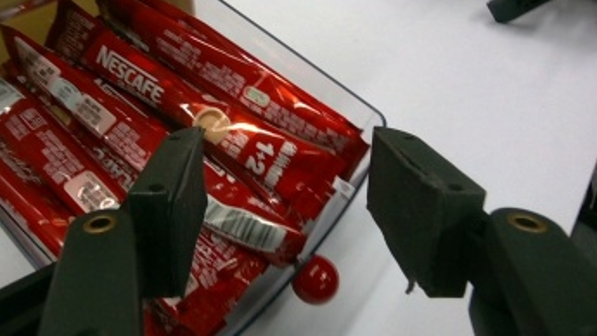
Question: If a wiper moved leftward across the whole photo, which would it pass later, the red knob or the red Nescafe stick sachet located at [83, 186]?
Answer: the red Nescafe stick sachet

Question: For a viewer looking at a mirror reflection of this photo, which item sits on the right-hand side, the red Nescafe stick sachet located at [83, 186] or the red knob?
Answer: the red Nescafe stick sachet

Question: If you swept your eyes down from the top edge of the picture, which of the red Nescafe stick sachet located at [83, 186] or the red knob would you come to first?
Answer: the red Nescafe stick sachet

